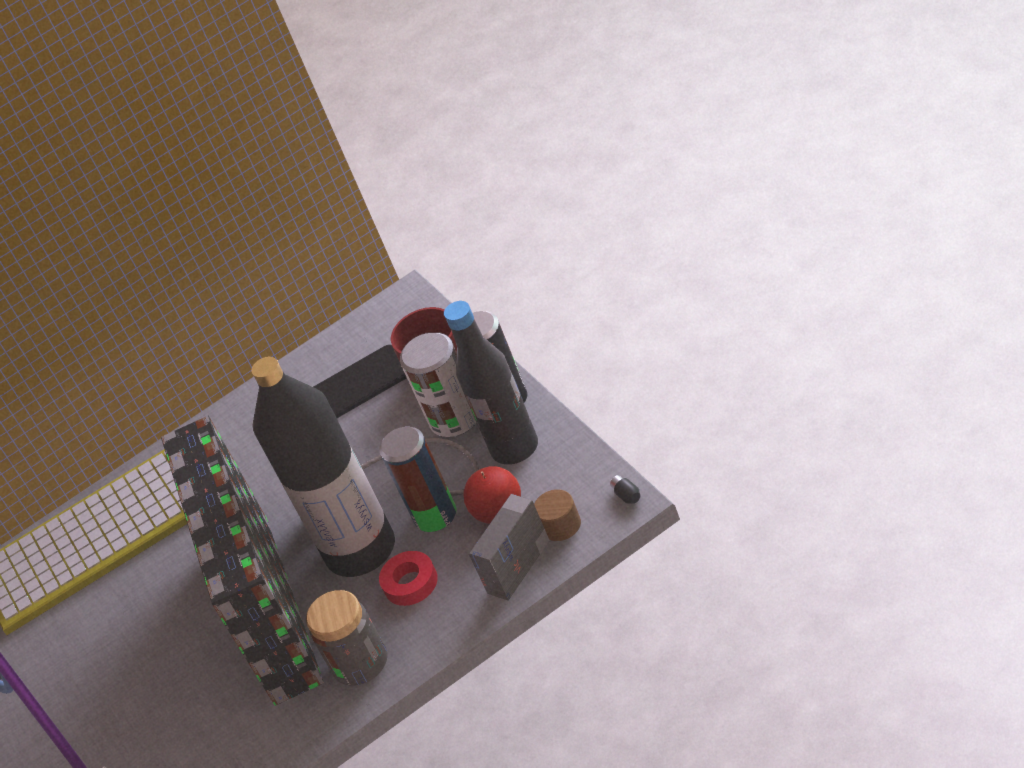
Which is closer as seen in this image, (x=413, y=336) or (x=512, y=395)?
(x=512, y=395)

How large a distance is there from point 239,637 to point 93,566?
0.371 m

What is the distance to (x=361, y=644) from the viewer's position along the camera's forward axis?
90.98 inches

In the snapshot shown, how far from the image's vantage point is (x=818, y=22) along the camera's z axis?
403.8 centimetres

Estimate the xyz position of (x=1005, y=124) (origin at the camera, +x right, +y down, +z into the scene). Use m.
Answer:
(0.856, -0.450, 3.694)

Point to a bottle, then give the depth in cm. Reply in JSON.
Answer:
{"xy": [320, 472], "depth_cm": 234.6}

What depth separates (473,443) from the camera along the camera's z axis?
2563 mm

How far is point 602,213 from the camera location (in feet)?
12.579

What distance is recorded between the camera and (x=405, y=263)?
389.4 cm

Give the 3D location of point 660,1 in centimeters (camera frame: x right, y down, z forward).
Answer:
(29.5, -75.9, 422.6)

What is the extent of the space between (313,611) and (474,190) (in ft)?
5.844

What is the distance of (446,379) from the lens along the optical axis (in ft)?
8.242

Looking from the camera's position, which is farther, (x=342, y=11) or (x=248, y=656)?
(x=342, y=11)

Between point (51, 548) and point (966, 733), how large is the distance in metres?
1.240

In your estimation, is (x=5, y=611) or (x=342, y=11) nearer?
(x=5, y=611)

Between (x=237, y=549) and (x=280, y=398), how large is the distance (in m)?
0.168

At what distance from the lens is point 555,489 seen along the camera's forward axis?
2.421 meters

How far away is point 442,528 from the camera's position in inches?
97.40
